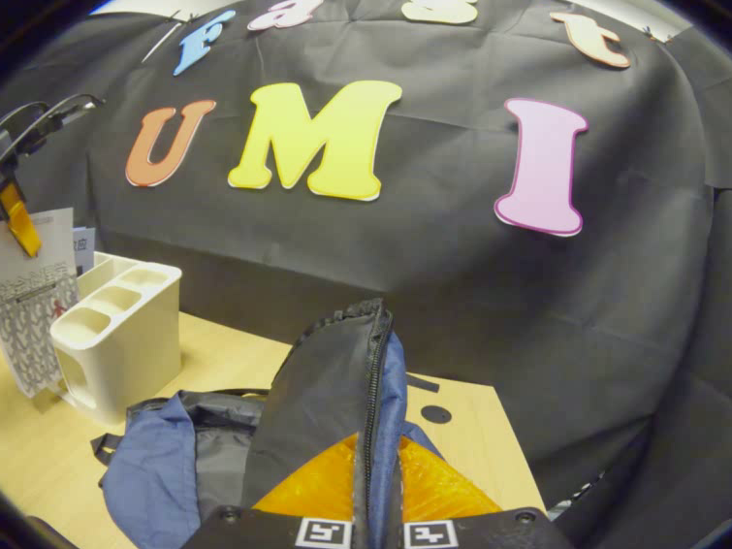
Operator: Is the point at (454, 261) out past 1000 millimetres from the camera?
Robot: no
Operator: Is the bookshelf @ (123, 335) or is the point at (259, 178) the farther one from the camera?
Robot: the point at (259, 178)
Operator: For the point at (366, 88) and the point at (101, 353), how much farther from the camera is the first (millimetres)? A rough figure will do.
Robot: 312 millimetres
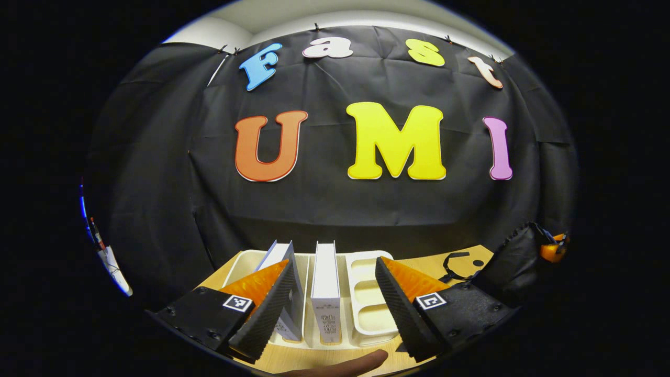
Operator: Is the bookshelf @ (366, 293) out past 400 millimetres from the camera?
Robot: no
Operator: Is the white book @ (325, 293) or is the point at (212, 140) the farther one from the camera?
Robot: the point at (212, 140)
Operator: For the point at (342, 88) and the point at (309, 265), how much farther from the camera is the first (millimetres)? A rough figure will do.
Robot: 157 millimetres
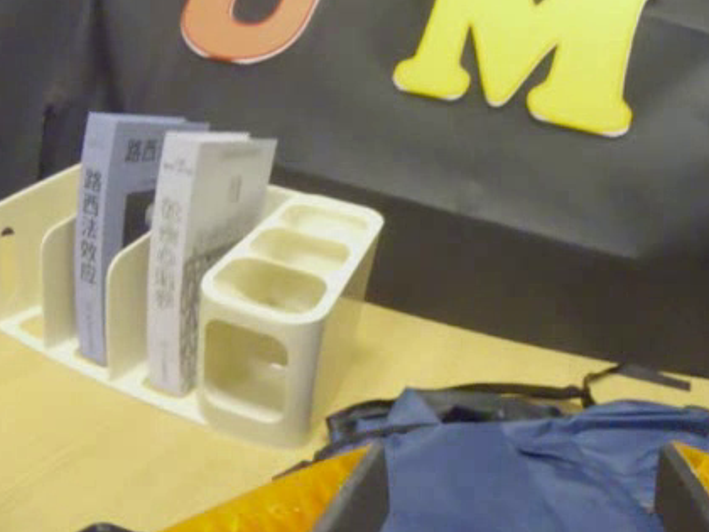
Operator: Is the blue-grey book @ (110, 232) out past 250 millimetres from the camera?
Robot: yes
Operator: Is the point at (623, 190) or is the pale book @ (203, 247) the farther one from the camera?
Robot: the point at (623, 190)
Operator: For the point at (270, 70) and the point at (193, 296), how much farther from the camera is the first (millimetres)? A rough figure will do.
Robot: 393 millimetres
